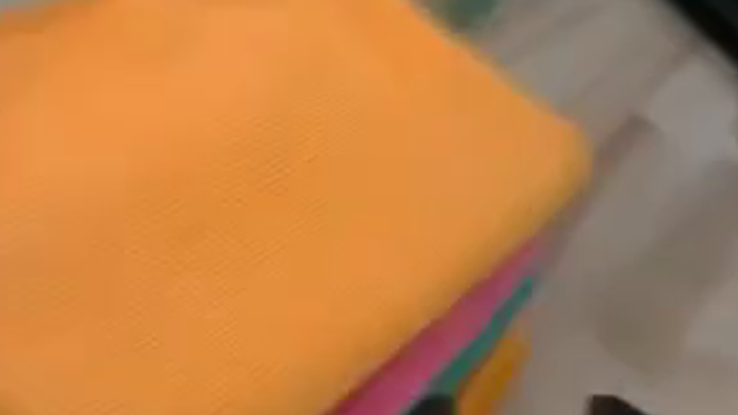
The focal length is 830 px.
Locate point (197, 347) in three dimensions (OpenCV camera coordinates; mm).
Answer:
(-40, 33, 198)

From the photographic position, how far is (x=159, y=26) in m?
0.256

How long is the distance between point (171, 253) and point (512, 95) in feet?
0.453

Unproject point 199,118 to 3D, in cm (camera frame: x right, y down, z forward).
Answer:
(-4.6, -2.4, 24.1)

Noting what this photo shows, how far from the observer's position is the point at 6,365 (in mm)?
178

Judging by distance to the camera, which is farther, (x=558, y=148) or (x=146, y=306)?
(x=558, y=148)

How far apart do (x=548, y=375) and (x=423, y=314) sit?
12.2cm

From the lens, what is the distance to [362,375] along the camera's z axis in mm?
217

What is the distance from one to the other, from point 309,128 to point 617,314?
184 mm

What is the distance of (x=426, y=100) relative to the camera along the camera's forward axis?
0.278m

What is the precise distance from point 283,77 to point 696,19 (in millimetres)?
378

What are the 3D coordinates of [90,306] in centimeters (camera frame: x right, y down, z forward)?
(-6.3, 2.3, 19.3)

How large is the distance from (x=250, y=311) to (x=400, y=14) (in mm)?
136

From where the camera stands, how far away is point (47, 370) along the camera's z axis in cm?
18.0

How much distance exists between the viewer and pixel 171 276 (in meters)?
0.208

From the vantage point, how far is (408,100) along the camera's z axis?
0.903 ft

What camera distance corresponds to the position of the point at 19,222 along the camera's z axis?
7.90 inches

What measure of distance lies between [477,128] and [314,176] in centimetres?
6.5

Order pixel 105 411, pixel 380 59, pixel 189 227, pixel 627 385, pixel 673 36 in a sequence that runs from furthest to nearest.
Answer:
pixel 673 36, pixel 627 385, pixel 380 59, pixel 189 227, pixel 105 411

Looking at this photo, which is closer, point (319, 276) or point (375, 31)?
point (319, 276)

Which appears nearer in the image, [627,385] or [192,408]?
[192,408]

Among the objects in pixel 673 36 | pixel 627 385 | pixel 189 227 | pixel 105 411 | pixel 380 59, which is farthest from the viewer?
pixel 673 36

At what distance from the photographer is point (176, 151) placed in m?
0.231
